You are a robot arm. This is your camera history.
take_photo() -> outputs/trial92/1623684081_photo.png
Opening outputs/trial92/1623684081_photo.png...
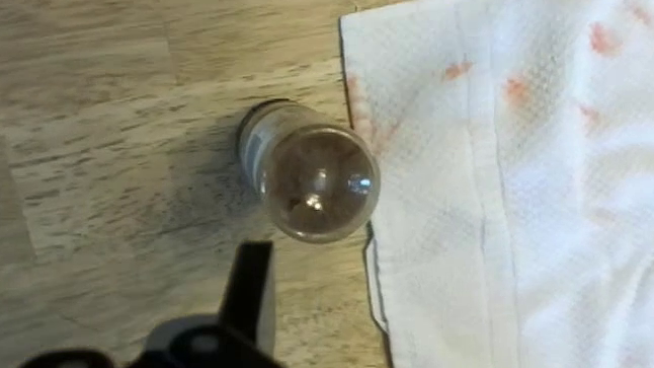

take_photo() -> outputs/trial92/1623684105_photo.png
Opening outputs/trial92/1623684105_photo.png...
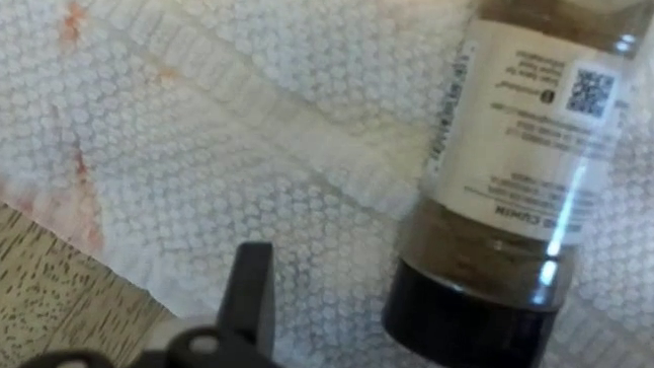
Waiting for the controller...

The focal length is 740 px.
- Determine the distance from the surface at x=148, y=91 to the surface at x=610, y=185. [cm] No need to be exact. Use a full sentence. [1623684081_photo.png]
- The actual distance between the surface at x=148, y=91 and the surface at x=610, y=185 is close to 25 cm.
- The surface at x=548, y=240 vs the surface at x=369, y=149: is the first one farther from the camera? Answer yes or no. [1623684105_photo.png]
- No.
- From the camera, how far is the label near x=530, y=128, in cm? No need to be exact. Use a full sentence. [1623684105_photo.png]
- Seen from the camera, the label near x=530, y=128 lies at a depth of 18 cm.
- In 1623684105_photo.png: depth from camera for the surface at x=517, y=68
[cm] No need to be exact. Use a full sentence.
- The estimated depth of the surface at x=517, y=68 from the camera is 18 cm.
